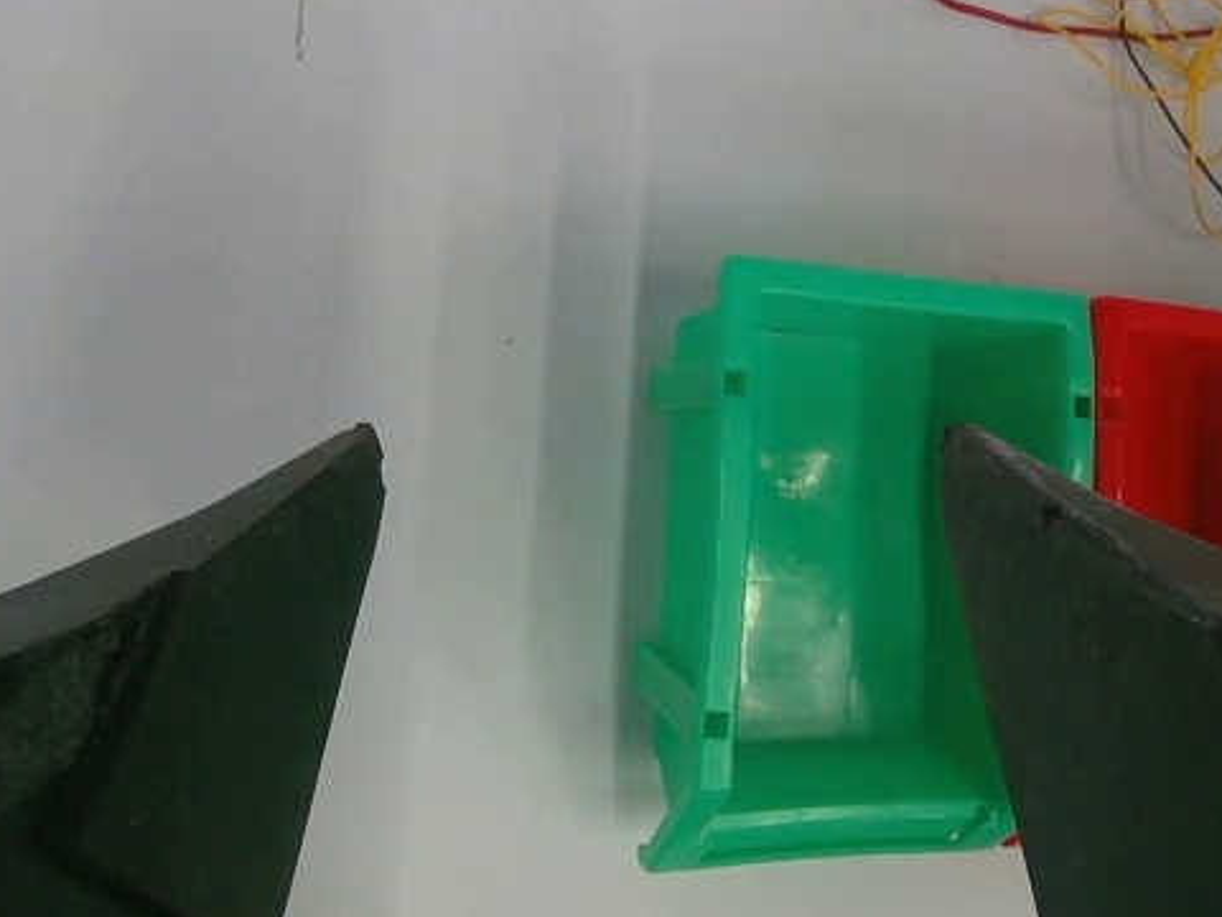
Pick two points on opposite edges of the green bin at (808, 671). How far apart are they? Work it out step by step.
Actual span: about 17.5 cm
Opposite edges: (850, 853), (878, 276)
Span in pixels = sqrt((878 - 850)^2 + (853 - 276)^2) = 578 px
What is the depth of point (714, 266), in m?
0.35
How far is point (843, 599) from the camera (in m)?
0.35
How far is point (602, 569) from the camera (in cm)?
33.1
